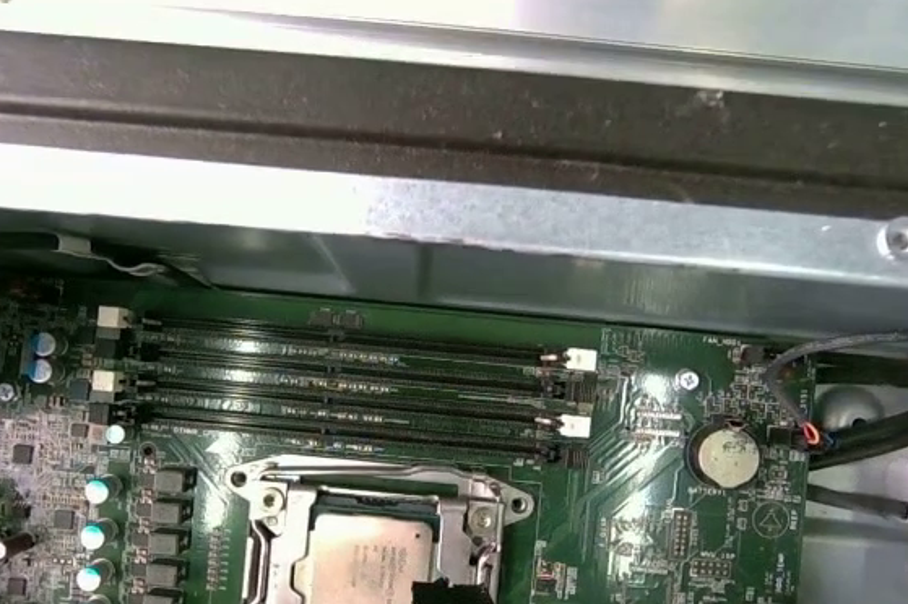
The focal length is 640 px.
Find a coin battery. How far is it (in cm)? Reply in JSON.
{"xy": [723, 457], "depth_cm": 20.8}
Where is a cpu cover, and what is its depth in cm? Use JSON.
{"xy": [268, 551], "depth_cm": 21.1}
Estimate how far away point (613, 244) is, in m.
0.068
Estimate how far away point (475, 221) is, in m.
0.067
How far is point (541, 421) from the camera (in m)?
0.210
